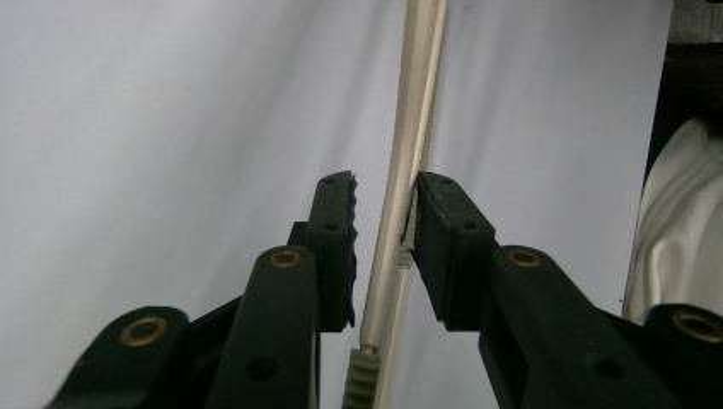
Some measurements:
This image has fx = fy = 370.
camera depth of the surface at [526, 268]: 7.1 centimeters
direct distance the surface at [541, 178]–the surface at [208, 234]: 15.8 centimeters
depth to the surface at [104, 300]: 13.8 centimeters
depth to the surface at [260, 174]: 16.1 centimeters
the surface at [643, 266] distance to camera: 23.2 centimeters
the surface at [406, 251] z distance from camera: 10.1 centimeters
